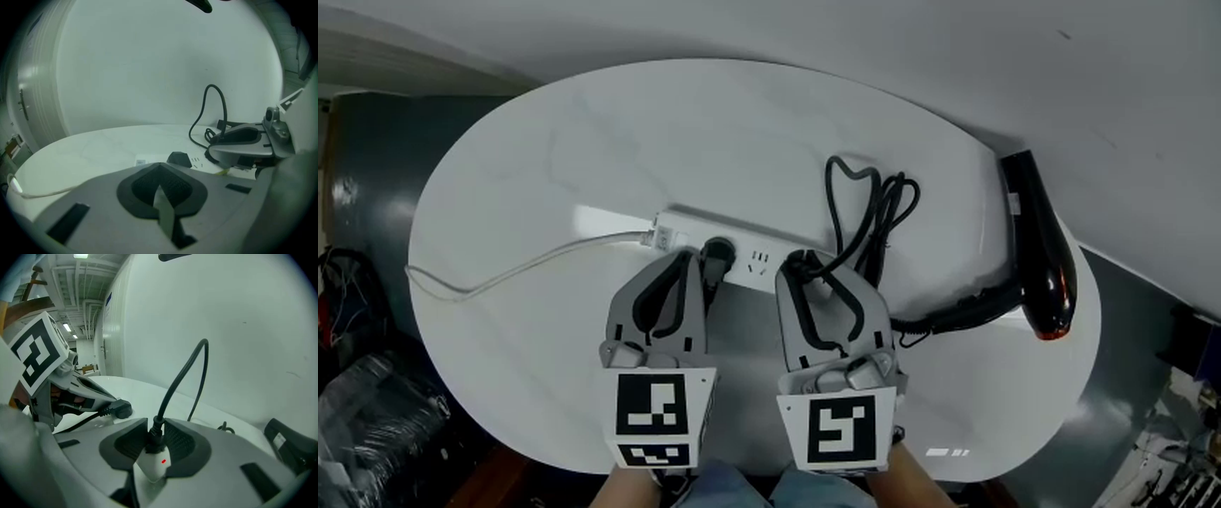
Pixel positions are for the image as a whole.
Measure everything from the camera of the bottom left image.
The picture puts the spot at pixel x=154, y=441 at a depth of 97 millimeters.
As far as I can tell, the spot at pixel x=157, y=437 is 97 millimeters from the camera.
distance from the spot at pixel x=189, y=432 to the spot at pixel x=157, y=428 is roughly 47 millimeters
